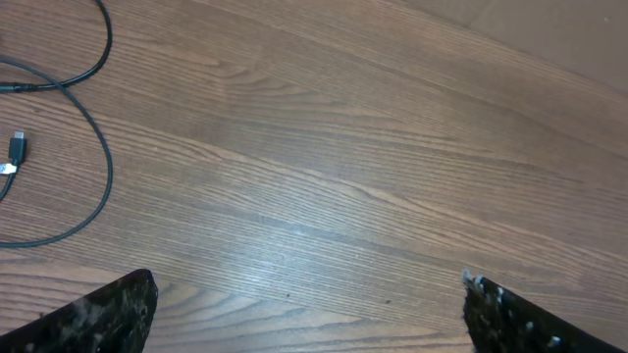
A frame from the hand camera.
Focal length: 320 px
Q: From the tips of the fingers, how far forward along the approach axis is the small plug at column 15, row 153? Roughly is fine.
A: Roughly 22 cm.
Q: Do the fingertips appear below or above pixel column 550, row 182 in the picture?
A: Below.
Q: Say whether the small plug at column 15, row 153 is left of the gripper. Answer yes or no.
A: Yes.
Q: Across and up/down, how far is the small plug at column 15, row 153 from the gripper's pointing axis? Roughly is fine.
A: Left: 30 cm and down: 5 cm.
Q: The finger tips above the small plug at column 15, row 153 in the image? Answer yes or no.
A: No.
